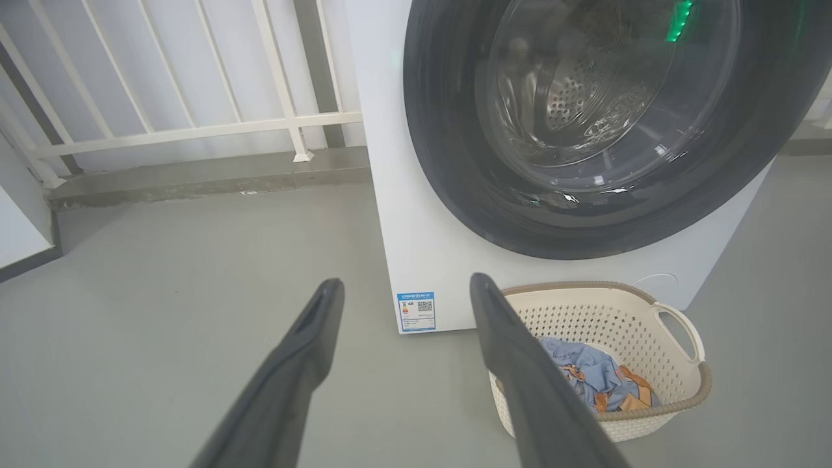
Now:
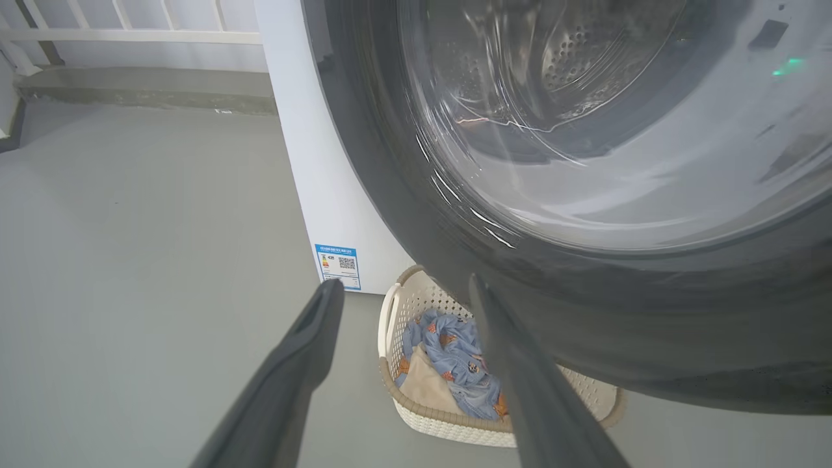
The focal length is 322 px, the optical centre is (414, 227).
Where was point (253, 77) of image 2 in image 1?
[267, 157]
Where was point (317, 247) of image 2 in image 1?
[399, 296]
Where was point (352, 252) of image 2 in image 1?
[430, 295]
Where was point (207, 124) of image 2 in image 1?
[235, 207]
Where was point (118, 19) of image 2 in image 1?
[142, 125]
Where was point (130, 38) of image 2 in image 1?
[153, 141]
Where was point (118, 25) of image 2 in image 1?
[142, 130]
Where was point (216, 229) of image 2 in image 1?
[280, 301]
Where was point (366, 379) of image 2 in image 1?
[469, 409]
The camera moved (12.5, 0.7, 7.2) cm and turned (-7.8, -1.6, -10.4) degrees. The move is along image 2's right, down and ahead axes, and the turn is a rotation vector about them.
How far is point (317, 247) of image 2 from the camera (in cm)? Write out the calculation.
In image 1: (399, 296)
Lens distortion: small
Without the rotation = (399, 296) rotated by (7.8, 1.6, 10.4) degrees = (400, 248)
Parallax in x = 400 - 317 = 83 px
Pixels from centre = 400 - 414 = -14 px
Depth = (focal length * move right - pixels from centre * move ahead) / parallax = (322 * 12.5 - (-14) * 7.2) / 83 = (4025 - (-100.8)) / 83 = 4125.8 / 83 = 49.7 cm
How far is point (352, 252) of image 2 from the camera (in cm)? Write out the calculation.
In image 1: (430, 295)
Lens distortion: small
Without the rotation = (430, 295) rotated by (7.8, 1.6, 10.4) degrees = (430, 253)
Parallax in x = 430 - 352 = 78 px
Pixels from centre = 430 - 414 = 16 px
Depth = (focal length * move right - pixels from centre * move ahead) / parallax = (322 * 12.5 - 16 * 7.2) / 78 = (4025 - 115.2) / 78 = 3909.8 / 78 = 50.1 cm
